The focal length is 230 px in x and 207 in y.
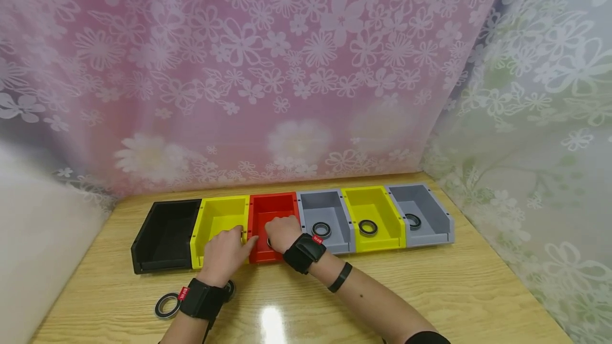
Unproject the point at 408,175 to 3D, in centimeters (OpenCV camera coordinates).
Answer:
(37.2, 1.2, 80.5)

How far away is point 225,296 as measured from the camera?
0.394 meters

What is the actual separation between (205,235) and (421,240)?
527 millimetres

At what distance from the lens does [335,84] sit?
19.76 inches

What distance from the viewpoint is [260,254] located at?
0.526 meters

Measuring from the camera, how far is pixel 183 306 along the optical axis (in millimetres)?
372

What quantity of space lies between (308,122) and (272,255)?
1.186 feet

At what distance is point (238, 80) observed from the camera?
0.480 m

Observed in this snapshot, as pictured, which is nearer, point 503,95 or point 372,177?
point 503,95

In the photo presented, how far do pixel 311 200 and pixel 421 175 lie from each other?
0.424m

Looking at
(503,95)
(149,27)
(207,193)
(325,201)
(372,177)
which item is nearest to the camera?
(149,27)

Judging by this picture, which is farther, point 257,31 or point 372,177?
point 372,177

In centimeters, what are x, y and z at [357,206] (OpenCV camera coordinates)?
(16.2, 11.2, 67.3)

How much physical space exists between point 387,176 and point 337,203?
26.6cm

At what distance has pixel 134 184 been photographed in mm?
670

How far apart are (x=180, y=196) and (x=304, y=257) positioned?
0.489 m

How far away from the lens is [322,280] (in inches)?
16.01

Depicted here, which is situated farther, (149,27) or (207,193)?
(207,193)

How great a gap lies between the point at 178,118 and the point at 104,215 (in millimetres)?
378

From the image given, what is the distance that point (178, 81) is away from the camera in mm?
472

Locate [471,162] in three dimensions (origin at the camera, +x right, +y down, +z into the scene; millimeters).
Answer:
(455, -28, 617)

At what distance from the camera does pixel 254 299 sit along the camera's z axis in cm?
48.5

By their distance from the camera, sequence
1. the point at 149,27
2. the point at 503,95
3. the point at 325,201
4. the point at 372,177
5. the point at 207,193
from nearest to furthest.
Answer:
1. the point at 149,27
2. the point at 503,95
3. the point at 325,201
4. the point at 207,193
5. the point at 372,177
